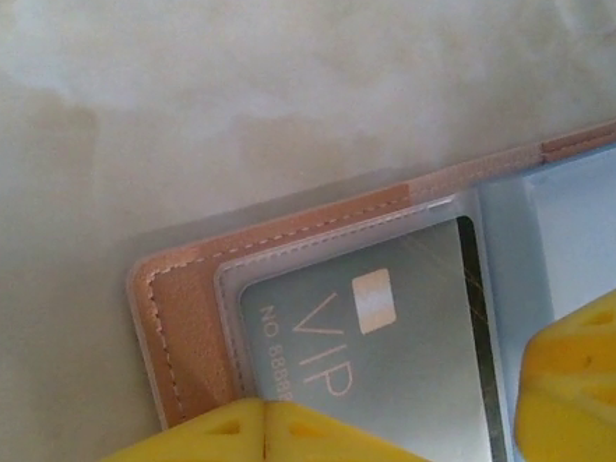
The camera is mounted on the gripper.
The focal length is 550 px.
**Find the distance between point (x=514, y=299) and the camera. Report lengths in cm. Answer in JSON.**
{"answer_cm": 12.9}

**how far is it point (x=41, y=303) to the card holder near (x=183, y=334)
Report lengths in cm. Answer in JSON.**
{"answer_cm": 2.3}

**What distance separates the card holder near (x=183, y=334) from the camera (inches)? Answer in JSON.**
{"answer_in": 3.5}

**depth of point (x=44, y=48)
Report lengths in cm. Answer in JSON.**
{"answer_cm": 7.9}

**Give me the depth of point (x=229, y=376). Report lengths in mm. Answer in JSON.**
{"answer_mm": 95}

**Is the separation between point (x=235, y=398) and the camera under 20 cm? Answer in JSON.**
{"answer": true}

